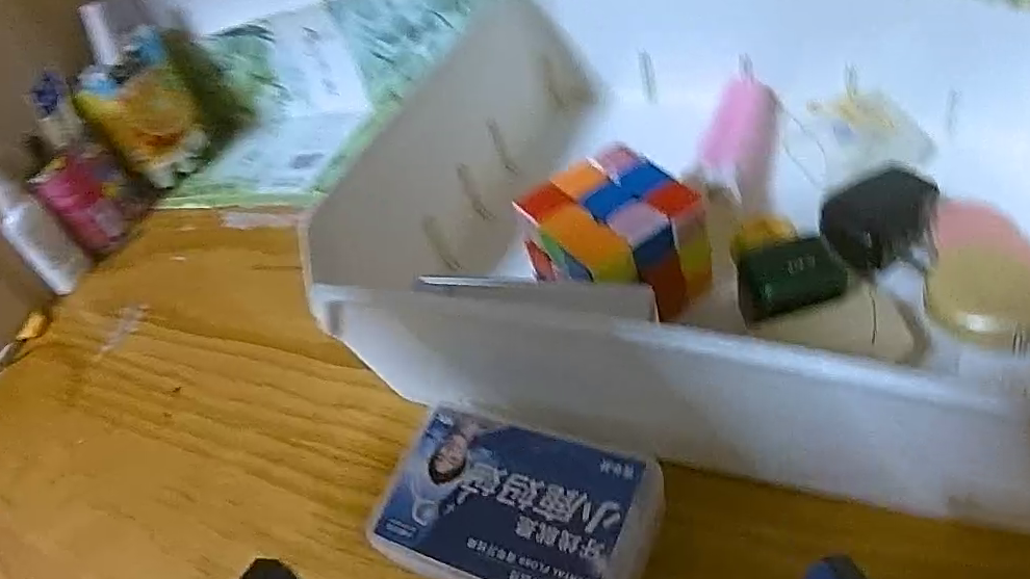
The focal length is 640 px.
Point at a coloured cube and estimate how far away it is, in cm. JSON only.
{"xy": [611, 218], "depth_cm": 22.9}
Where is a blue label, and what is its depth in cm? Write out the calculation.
Location: (519, 509)
Edges: (479, 578), (537, 433)
Apparent size = √((537 − 479)² + (578 − 433)²) = 156 px
Physical size ≈ 5.1 cm
Depth = focal length × physical size / apparent size = 640 × 5.1 / 156 = 20.9 cm
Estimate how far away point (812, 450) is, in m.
0.18
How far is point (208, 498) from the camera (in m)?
0.27
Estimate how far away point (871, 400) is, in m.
0.14
